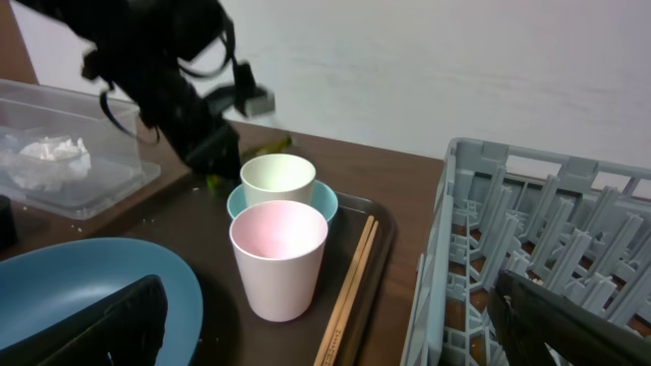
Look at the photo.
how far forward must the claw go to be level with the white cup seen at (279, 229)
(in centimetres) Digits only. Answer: 17.7
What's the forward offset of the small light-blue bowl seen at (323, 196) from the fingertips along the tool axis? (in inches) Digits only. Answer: 10.5
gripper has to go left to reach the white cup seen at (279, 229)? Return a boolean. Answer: true
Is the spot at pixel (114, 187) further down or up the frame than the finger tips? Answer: up
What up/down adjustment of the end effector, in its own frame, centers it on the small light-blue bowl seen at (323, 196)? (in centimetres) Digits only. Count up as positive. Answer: -10.2
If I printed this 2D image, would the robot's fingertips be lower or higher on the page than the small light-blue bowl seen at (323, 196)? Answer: lower
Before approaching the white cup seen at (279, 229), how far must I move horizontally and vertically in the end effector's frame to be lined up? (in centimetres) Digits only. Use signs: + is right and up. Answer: (-3.9, -8.9)
